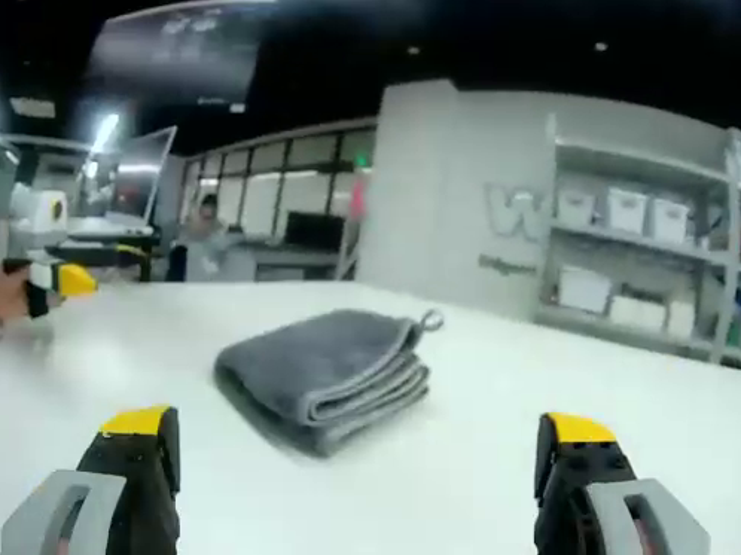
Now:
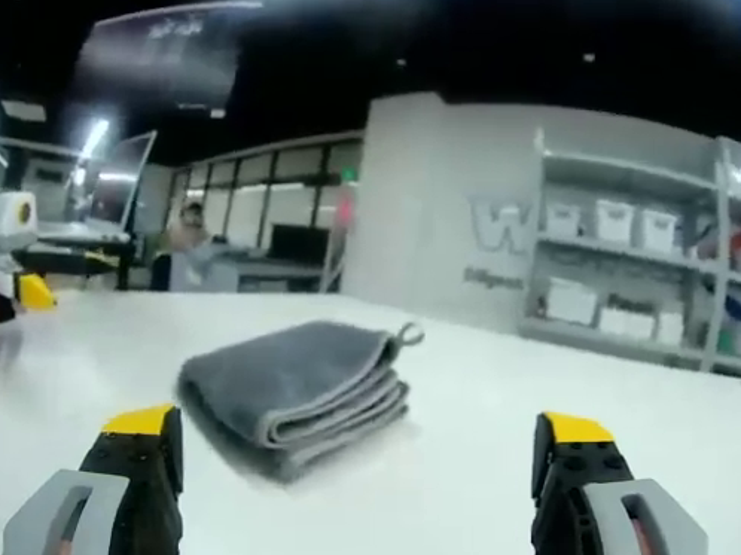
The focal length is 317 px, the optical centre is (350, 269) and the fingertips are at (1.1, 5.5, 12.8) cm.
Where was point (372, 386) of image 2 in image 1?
[397, 369]
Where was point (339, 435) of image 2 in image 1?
[369, 414]
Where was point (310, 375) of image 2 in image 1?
[340, 359]
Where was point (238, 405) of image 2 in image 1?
[277, 388]
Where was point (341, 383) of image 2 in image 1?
[369, 366]
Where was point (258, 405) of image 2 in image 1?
[296, 387]
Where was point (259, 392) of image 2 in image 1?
[296, 375]
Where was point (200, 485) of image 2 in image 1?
[236, 465]
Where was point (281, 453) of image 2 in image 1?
[318, 431]
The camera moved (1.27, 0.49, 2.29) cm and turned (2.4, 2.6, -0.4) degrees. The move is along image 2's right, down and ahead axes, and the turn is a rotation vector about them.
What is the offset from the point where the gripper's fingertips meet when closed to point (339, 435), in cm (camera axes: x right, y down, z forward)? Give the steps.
Same point in image 1: (369, 414)
Lens distortion: too large to triangulate
Depth by eye ~ 22.0 cm
Right of the camera ~ -0.8 cm
Down from the camera ~ 12.8 cm
From the fingertips = (right, down, depth) - fingertips = (-0.8, 12.8, 22.0) - (1.1, 5.5, 12.8) = (-1.9, 7.3, 9.2) cm
Between the fingers? no
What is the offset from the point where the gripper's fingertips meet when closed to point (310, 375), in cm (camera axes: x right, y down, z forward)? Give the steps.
Same point in image 1: (340, 359)
Lens distortion: too large to triangulate
Depth by eye ~ 27.8 cm
Right of the camera ~ -3.7 cm
Down from the camera ~ 9.8 cm
From the fingertips = (right, down, depth) - fingertips = (-3.7, 9.8, 27.8) - (1.1, 5.5, 12.8) = (-4.8, 4.3, 15.0) cm
Between the fingers? no
